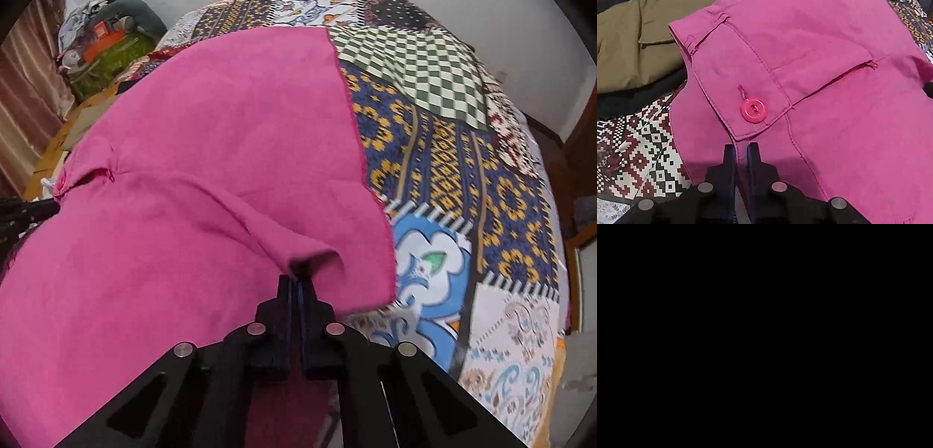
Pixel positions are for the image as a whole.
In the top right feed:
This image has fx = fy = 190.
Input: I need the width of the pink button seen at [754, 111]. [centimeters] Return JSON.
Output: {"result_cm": 1.4}
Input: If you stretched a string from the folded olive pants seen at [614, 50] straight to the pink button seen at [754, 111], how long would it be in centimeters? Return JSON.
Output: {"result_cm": 21.1}
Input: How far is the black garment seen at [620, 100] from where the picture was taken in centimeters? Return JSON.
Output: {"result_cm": 20.2}
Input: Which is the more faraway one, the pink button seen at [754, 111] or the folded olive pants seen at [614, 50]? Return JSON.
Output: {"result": "folded olive pants"}
